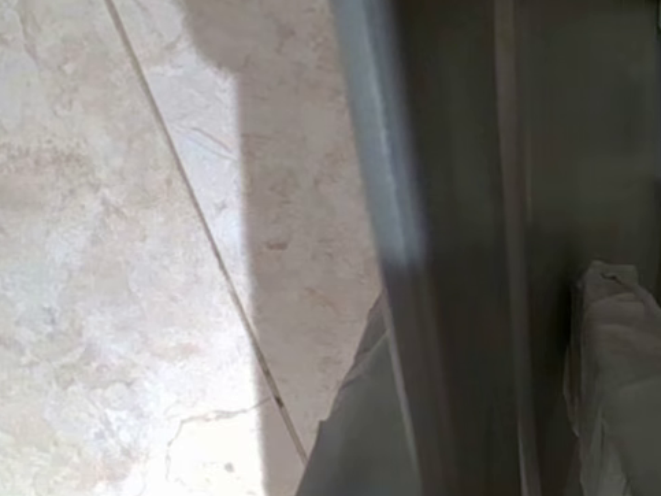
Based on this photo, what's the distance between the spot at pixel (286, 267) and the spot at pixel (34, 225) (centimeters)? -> 14.1
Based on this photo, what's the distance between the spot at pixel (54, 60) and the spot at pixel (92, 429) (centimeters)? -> 21.4
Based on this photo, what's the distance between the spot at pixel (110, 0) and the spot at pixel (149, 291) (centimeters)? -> 14.4
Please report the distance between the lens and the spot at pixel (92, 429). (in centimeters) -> 53.2
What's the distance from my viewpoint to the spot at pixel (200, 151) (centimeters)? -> 43.5
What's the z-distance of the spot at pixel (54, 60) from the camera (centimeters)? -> 44.4
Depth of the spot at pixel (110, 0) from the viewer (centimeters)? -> 42.2
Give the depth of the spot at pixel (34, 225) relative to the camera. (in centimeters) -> 48.6
